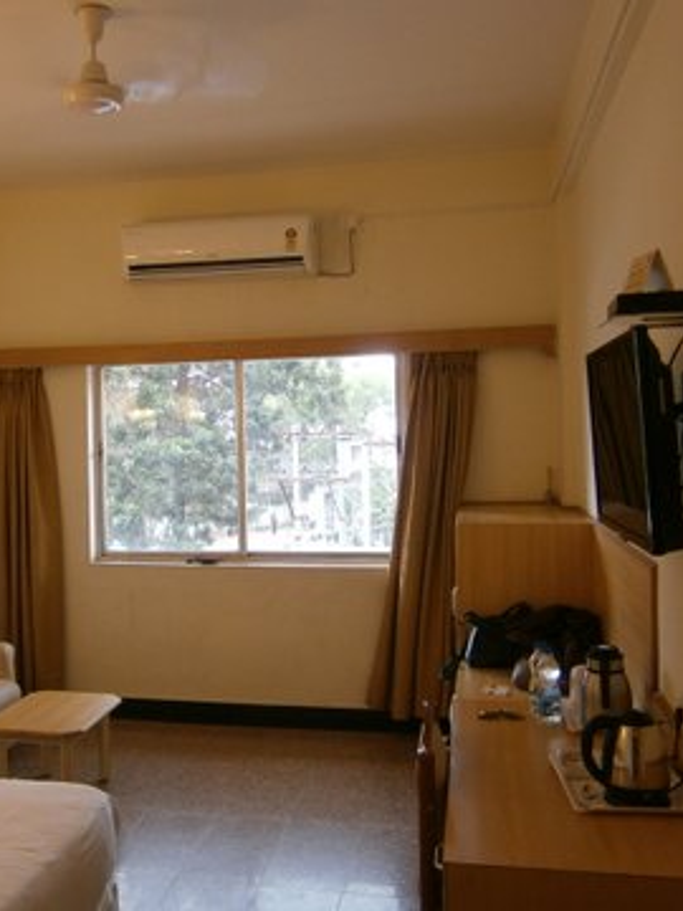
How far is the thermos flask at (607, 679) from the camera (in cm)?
236.2
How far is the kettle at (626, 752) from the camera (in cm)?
196.5
